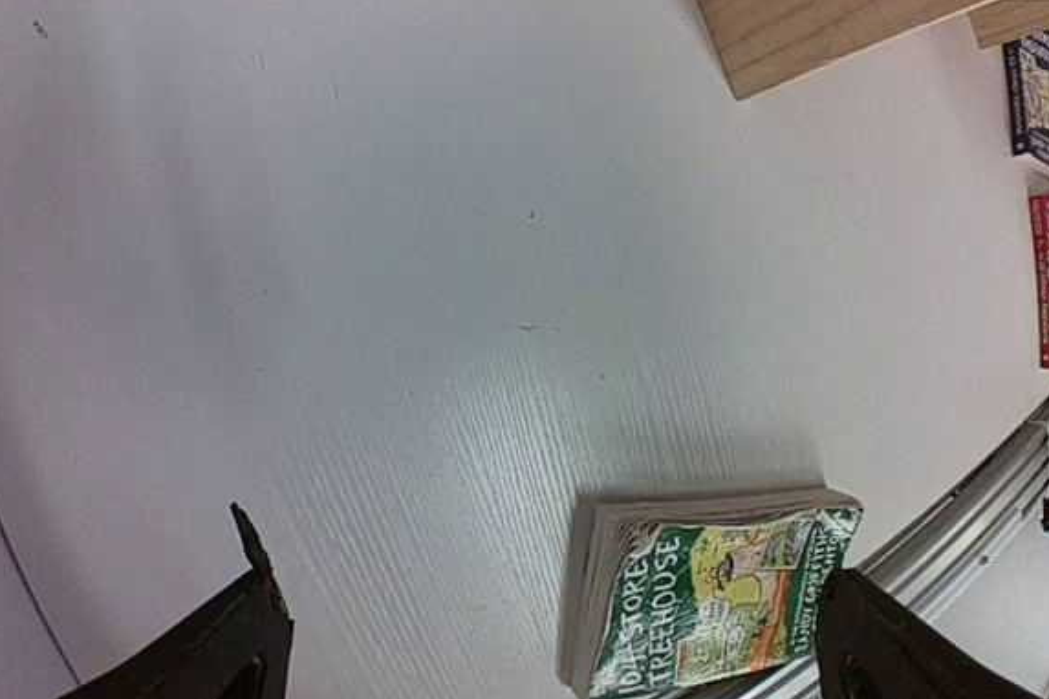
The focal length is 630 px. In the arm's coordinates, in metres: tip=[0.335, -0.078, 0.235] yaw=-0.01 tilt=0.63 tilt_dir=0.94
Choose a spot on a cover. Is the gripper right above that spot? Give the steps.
Cover: pixel (711, 601)
Going straight down, the gripper lands at: (382, 419)
Error right in the image ≈ 0.189 m
Error up in the image ≈ -0.124 m
Image right, in the arm's axes = (cos(yaw), sin(yaw)) = (cos(-0.01), sin(-0.01)) = (1.000, -0.010)
Image up, in the arm's axes = (-sin(yaw), cos(yaw)) = (0.010, 1.000)
Move = error right × image right + error up × image up = 0.189 × (1.000, -0.010) + (-0.124) × (0.010, 1.000) = (0.188, -0.126) m
Target = tip + move = (0.335, -0.078) + (0.188, -0.126) = (0.523, -0.204) m
Length of the move = √(0.188² + (-0.126)²) = 0.226 m
Lined up (within 0.02 m)? 0.226 ≥ 0.02, so no
